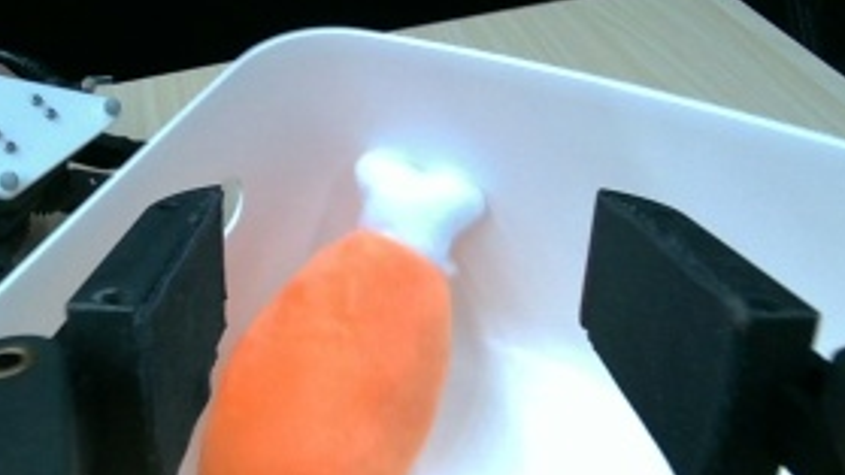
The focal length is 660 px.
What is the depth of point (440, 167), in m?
0.267
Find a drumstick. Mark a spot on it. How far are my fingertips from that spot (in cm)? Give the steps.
Where the fingertips would meet: pixel (393, 222), depth ≈ 11.2 cm
Drumstick: pixel (337, 379), depth ≈ 22.6 cm
Forward = object depth - fingertip depth = 22.6 - 11.2 = 11.4 cm
Right of the fingertips ≈ -1.0 cm
Down from the fingertips ≈ 6.1 cm
Distance = sqrt(forward^2 + right^2 + down^2) = sqrt(11.4^2 + (-1.0)^2 + 6.1^2) = 13.0 cm
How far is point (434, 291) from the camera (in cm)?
24.8
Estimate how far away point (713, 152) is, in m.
0.214
